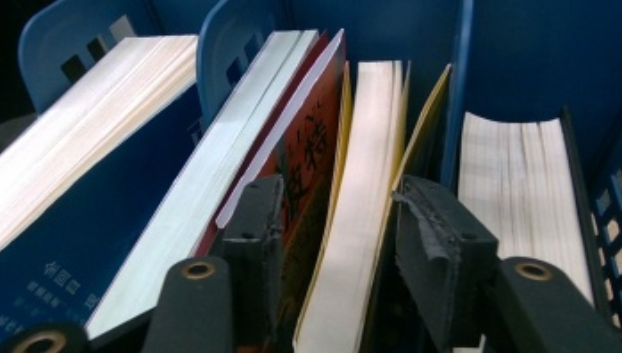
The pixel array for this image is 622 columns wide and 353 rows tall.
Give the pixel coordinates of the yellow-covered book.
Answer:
(362,236)

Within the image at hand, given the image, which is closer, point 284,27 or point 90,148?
point 90,148

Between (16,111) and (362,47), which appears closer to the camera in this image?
(362,47)

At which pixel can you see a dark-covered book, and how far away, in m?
(512, 182), 0.146 m

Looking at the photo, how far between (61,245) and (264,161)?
2.92 inches

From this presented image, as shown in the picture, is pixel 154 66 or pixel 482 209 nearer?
pixel 482 209

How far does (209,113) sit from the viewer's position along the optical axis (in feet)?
0.446

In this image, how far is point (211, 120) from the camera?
0.137m

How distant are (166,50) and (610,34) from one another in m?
0.194

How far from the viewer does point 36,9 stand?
4.103 ft

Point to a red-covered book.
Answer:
[311, 138]

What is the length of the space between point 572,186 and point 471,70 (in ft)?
0.244

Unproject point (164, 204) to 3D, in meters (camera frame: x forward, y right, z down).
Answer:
(0.114, -0.043, 0.008)

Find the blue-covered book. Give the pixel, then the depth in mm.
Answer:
[45, 243], 122 mm

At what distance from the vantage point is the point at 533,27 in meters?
0.167

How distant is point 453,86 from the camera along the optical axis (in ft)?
0.366

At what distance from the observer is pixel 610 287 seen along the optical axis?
0.181 meters

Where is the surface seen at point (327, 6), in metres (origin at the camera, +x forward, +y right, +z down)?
(0.187, 0.008, -0.082)

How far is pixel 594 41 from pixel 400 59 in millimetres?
82

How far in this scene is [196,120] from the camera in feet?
0.561

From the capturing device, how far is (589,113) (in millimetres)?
188
